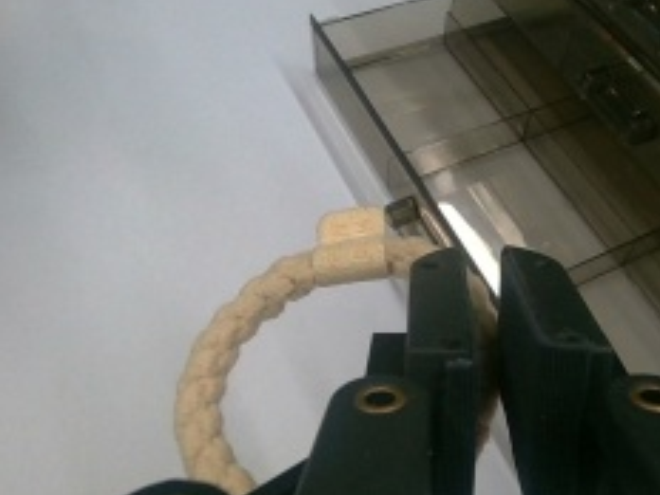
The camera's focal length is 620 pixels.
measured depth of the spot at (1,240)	23.8 centimetres
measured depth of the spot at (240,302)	9.8 centimetres
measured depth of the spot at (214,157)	26.2 centimetres
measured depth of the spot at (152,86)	28.7 centimetres
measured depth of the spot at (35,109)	27.8 centimetres
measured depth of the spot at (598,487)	6.6 centimetres
